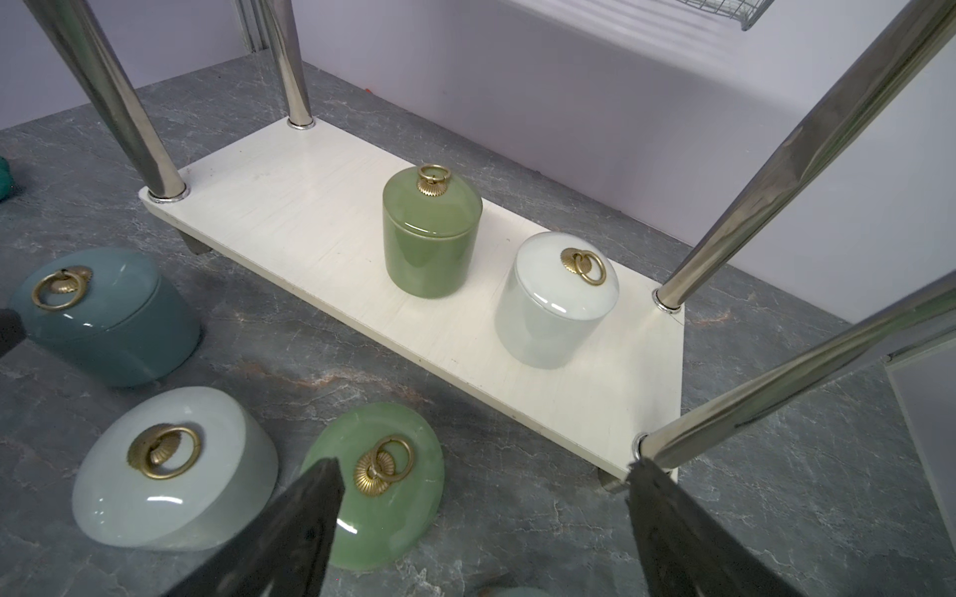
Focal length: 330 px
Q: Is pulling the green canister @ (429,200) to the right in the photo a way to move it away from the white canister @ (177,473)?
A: yes
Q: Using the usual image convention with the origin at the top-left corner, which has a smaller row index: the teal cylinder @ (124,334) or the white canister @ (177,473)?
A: the teal cylinder
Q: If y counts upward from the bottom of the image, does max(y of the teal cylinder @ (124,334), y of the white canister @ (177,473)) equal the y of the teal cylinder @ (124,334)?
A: yes
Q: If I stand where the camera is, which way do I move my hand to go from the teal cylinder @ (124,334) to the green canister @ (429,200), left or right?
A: right
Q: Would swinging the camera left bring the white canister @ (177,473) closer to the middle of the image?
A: yes
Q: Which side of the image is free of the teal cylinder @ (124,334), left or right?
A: right
